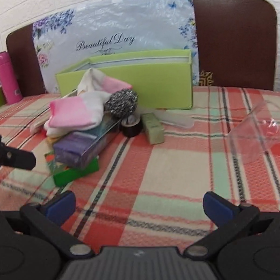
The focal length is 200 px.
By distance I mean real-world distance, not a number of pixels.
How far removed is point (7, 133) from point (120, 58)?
1.096 ft

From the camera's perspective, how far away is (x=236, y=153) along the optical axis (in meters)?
0.240

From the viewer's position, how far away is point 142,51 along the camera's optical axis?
466mm

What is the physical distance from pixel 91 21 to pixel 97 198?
465mm

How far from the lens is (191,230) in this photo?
0.162 metres

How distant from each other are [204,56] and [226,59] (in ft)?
0.182

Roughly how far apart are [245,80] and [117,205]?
1.439ft

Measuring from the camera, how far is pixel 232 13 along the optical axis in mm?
366

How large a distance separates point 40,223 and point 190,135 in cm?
26.1

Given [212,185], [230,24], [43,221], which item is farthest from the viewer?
[230,24]

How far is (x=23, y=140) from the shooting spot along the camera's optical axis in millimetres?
346

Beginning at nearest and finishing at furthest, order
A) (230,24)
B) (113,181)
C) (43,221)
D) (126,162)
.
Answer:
(43,221) < (113,181) < (126,162) < (230,24)

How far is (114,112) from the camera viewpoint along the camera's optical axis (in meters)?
0.299

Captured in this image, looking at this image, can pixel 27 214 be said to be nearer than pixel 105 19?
Yes

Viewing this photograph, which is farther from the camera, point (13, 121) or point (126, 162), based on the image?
point (13, 121)

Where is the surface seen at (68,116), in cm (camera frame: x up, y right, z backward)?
(3.0, -9.0, -23.9)

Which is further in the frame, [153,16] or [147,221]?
[153,16]

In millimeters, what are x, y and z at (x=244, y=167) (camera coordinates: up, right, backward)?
(-34, 129, -222)

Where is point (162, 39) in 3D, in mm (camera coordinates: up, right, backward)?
(249, 56, -446)

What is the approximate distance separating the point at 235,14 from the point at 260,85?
0.192m

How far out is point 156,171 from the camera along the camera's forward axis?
0.779ft

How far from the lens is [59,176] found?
8.73 inches

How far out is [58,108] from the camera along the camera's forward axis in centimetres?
25.1
